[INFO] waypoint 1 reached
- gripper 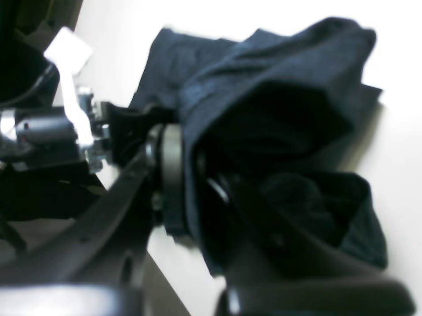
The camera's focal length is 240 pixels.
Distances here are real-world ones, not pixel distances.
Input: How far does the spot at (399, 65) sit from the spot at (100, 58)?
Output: 42.1 centimeters.
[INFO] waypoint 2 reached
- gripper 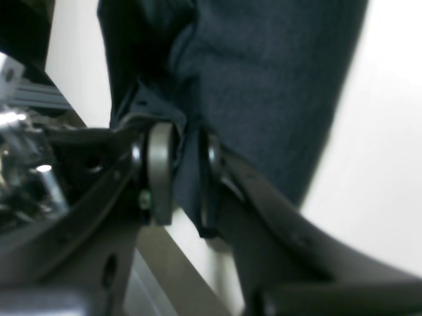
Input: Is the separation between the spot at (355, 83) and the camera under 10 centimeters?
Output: No.
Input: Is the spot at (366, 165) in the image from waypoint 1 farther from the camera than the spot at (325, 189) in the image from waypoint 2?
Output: Yes.
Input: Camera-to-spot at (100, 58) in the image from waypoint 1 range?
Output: 41.6 centimeters.
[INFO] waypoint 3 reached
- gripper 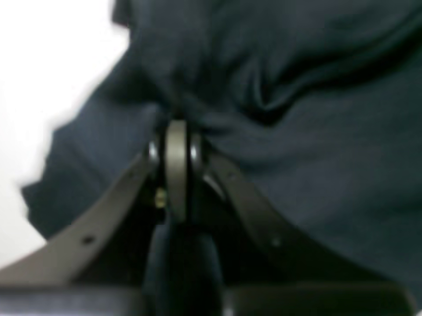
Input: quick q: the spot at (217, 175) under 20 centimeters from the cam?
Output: Yes.
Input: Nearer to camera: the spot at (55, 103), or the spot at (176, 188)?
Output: The spot at (176, 188).
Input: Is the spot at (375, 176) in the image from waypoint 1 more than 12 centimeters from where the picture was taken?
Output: Yes.
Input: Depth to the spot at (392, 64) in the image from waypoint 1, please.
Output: 21.8 centimeters.
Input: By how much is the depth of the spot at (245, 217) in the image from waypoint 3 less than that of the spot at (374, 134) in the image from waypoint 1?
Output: 15.7 centimeters.
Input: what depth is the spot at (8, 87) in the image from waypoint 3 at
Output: 20.9 centimeters.
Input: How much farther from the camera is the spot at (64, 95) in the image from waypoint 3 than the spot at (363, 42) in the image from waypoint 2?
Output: 3.9 centimeters.
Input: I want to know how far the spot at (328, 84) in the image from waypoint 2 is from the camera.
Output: 17.3 centimeters.
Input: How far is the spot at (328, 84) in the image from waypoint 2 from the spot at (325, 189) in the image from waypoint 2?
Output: 7.3 centimeters.
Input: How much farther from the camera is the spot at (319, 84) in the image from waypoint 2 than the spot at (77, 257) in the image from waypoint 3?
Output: 12.6 centimeters.
